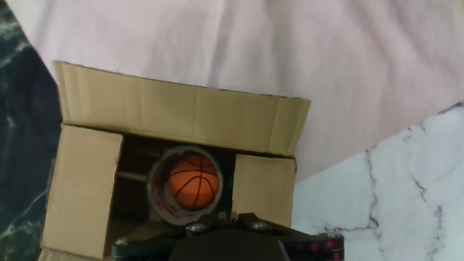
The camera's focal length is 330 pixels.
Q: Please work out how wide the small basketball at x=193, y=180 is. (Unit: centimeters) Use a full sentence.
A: Measured across, the small basketball at x=193, y=180 comes to 5.5 centimeters.
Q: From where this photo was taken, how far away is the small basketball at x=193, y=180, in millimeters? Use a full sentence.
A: In this image, the depth of the small basketball at x=193, y=180 is roughly 359 millimeters.
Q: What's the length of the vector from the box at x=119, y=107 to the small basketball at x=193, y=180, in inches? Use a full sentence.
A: The box at x=119, y=107 and the small basketball at x=193, y=180 are 5.1 inches apart.
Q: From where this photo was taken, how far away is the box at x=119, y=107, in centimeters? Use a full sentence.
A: The box at x=119, y=107 sits 26.6 centimeters from the camera.
